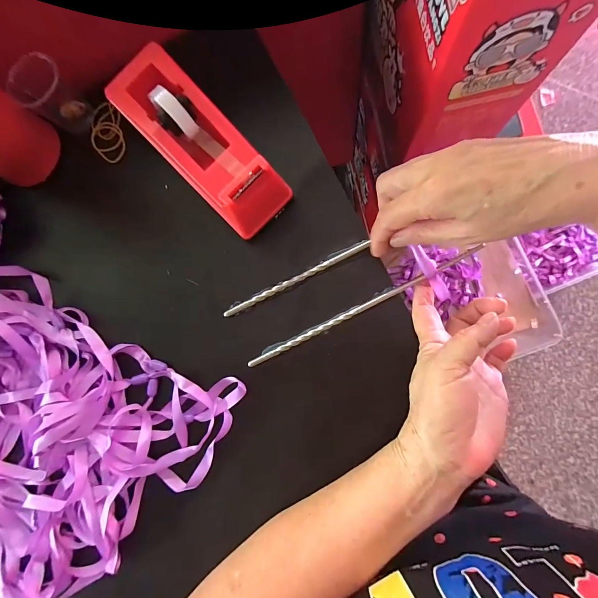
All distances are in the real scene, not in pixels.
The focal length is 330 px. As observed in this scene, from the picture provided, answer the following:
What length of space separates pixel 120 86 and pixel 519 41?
301mm

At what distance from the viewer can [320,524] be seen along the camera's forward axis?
229 mm

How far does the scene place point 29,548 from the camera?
29.2 centimetres

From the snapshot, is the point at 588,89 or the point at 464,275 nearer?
the point at 464,275

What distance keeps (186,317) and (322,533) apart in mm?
249

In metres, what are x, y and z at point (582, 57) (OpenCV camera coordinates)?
(0.933, -0.794, 1.076)

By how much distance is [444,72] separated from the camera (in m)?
0.253

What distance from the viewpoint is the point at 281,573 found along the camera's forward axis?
221 mm

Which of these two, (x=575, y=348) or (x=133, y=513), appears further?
(x=575, y=348)

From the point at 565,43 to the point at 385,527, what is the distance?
0.372 m

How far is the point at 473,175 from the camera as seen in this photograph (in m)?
0.193

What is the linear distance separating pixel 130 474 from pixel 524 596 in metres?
0.287

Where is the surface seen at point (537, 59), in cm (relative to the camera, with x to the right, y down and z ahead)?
(18.6, -18.6, 25.4)

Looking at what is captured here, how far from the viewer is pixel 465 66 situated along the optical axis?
249 mm

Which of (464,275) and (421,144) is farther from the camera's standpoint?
(464,275)

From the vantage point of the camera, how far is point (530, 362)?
0.971 meters

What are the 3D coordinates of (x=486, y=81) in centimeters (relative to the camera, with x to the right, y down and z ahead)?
(15.4, -18.0, 27.0)

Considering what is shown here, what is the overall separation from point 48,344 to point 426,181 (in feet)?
1.157

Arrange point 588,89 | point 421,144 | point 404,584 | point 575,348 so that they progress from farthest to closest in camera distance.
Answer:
point 588,89
point 575,348
point 421,144
point 404,584

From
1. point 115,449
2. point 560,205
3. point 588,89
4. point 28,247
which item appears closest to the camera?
point 560,205

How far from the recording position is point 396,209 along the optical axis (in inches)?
8.85

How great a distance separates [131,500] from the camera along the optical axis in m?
0.286

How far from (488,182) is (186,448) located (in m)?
0.301
